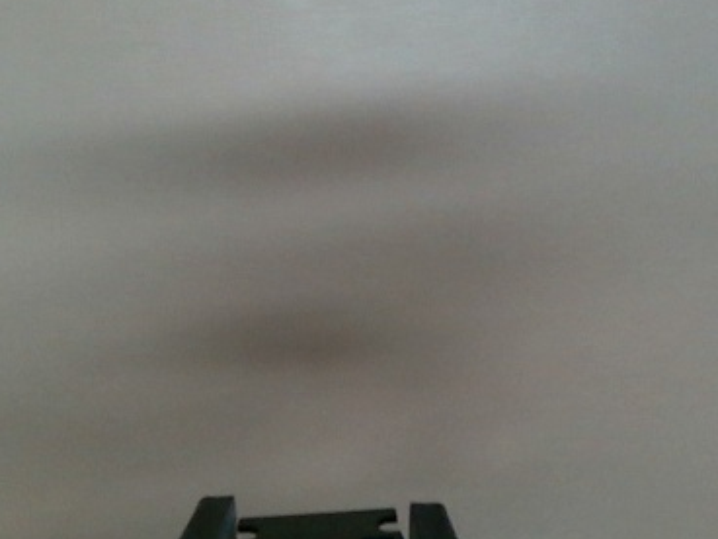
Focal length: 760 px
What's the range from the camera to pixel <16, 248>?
13.4 in
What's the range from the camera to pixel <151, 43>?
12.4 in
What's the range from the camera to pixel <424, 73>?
12.5 in
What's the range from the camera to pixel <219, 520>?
5.8 in
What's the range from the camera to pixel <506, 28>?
12.3 in
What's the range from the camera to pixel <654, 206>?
13.0 in
